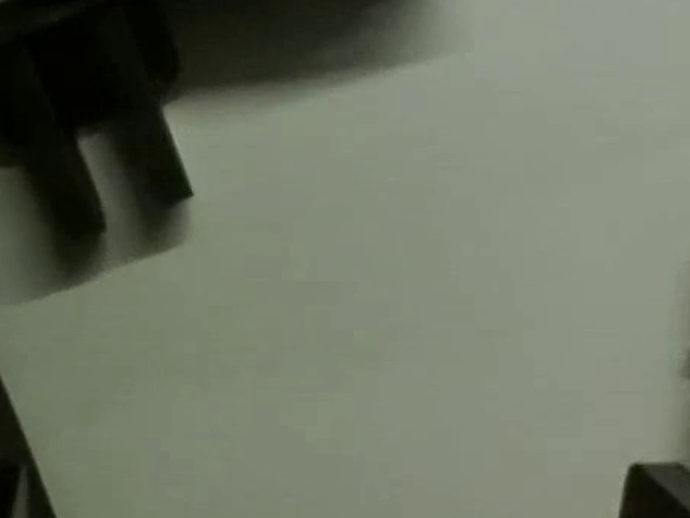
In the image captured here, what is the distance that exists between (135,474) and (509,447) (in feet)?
0.27

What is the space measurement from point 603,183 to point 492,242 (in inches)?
1.00

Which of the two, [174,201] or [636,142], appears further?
[636,142]

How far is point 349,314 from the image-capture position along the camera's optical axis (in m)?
0.25

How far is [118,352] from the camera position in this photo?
0.24 metres

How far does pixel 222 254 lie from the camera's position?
0.24 m

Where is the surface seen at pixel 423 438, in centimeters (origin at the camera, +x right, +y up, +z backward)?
(1.7, -4.0, -25.2)

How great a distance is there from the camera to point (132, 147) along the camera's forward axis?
0.24 metres

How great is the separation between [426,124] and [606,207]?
0.04 meters

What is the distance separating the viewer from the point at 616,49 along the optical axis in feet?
0.82

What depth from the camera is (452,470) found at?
253 mm

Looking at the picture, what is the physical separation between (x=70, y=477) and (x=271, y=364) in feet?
0.17

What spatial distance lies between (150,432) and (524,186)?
9.7 cm

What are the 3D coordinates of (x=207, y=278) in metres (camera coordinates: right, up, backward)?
(-0.030, -0.004, -0.244)

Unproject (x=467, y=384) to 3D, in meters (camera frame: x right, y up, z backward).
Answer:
(0.026, -0.028, -0.252)

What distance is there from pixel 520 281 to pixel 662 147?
0.04 metres

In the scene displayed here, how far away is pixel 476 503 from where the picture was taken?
10.02 inches

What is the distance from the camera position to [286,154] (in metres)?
0.24

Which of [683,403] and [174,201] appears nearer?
[174,201]

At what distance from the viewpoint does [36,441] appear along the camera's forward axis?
24.1 cm
